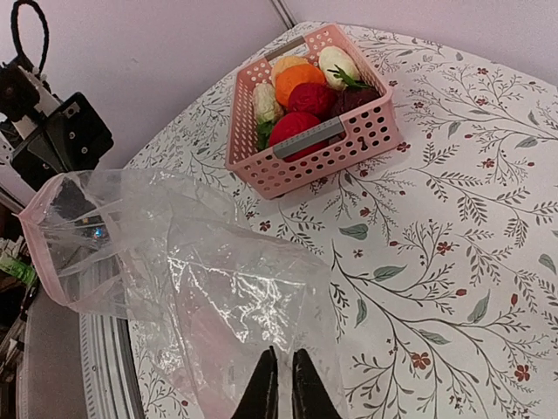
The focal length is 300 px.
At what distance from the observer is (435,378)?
0.191 m

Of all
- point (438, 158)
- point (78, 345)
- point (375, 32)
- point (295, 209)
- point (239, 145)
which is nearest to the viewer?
point (438, 158)

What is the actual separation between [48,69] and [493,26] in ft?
3.208

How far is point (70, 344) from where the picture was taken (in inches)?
18.07

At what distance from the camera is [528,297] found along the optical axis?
0.182m

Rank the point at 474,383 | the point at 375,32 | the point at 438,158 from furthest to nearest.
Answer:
the point at 375,32, the point at 438,158, the point at 474,383

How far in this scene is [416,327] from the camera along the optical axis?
0.224 m

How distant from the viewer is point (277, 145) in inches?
12.44

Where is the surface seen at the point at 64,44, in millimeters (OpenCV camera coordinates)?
(-568, -431, 558)

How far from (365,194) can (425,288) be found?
13.0 cm

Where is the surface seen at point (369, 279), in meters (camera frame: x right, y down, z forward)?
(0.086, 0.069, 0.272)

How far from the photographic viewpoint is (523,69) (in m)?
0.304

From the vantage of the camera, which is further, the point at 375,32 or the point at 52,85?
the point at 52,85

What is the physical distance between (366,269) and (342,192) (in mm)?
105

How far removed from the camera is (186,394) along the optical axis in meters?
0.286

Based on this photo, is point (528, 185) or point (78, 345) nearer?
point (528, 185)

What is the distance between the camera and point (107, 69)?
659 millimetres

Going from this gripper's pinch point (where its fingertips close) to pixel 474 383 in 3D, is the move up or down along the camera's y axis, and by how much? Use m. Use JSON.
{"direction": "down", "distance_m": 0.087}

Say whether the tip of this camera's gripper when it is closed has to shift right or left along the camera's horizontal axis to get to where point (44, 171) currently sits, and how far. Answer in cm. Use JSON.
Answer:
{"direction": "left", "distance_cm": 23.0}

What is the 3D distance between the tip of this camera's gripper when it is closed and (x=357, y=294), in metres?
0.193

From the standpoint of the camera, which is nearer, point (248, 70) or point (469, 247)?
point (469, 247)

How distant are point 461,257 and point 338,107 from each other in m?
0.211

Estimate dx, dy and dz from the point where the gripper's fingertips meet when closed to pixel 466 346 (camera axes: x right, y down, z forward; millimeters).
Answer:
(151, 61, 99)

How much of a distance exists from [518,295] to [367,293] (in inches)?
5.61

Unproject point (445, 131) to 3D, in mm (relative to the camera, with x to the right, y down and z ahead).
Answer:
(202, -93, 318)

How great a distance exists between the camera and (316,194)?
36.6cm

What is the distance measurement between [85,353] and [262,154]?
47.6 centimetres
